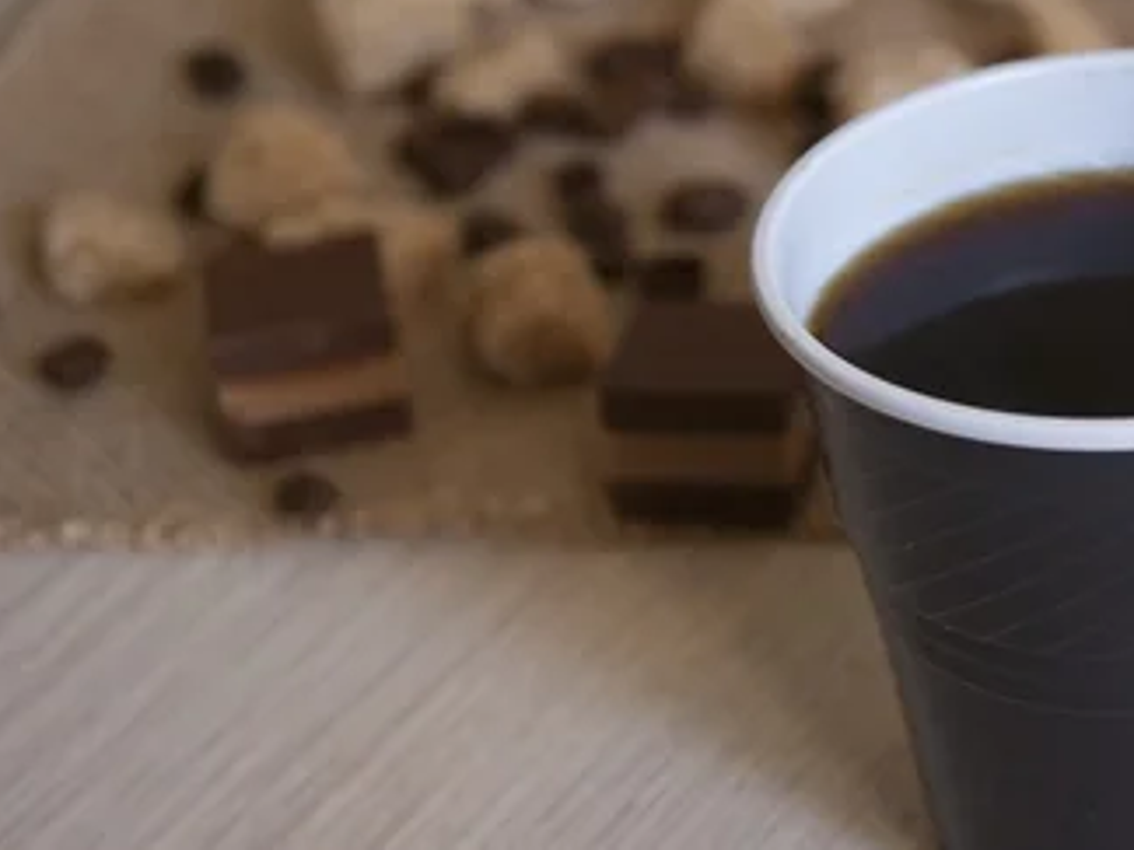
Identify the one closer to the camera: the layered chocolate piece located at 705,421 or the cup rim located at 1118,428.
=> cup rim
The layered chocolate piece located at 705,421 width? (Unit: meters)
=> 0.022
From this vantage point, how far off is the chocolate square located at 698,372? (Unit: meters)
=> 0.383
